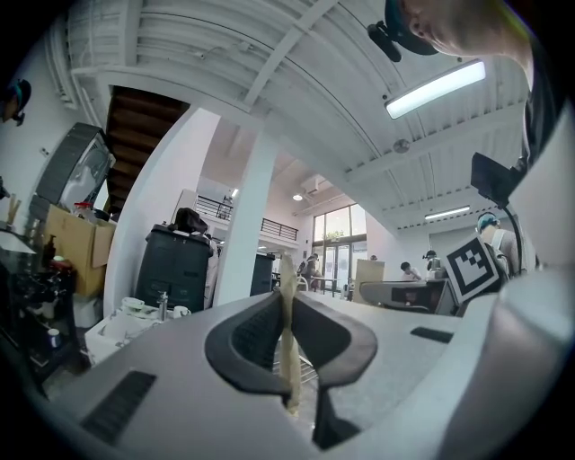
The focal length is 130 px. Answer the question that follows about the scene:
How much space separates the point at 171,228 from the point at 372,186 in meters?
3.124

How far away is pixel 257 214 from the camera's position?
101.4 centimetres

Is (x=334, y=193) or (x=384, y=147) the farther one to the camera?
(x=334, y=193)

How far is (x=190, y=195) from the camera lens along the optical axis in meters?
1.987

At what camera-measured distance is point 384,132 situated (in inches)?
51.75

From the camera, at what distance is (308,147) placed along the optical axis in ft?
5.349

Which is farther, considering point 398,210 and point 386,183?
point 398,210

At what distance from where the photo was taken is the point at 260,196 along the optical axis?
1.057 m

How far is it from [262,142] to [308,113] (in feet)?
2.426

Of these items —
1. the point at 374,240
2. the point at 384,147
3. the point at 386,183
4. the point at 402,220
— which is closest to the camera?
the point at 384,147

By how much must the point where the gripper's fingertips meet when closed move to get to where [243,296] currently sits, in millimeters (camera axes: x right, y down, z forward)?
(-308, 411, 725)

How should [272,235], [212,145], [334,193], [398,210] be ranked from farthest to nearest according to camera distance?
[272,235]
[334,193]
[212,145]
[398,210]

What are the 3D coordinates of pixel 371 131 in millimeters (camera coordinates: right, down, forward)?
(1081, -1248, 1360)

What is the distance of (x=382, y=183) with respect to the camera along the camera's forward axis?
7.420ft

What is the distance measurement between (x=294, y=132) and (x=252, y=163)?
87.3 cm

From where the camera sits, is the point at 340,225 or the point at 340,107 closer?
the point at 340,107

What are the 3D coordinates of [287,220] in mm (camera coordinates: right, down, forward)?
(-23, -457, 7859)

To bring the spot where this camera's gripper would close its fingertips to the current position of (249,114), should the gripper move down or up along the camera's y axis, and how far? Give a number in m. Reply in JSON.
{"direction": "up", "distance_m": 1.272}

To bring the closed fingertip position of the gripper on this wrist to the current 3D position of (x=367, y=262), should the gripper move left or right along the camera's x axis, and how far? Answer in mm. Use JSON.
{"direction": "right", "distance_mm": 131}

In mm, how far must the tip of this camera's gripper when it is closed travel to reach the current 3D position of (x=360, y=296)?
148

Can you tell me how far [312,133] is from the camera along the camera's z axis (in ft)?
5.165

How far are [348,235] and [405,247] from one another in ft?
8.194

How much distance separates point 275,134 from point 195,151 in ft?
4.695

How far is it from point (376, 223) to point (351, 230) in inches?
47.99

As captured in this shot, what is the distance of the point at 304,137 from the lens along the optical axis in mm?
1582

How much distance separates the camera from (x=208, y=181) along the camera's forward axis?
5.343 meters

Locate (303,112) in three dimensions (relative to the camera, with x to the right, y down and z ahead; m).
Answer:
(0.187, -1.372, 1.313)
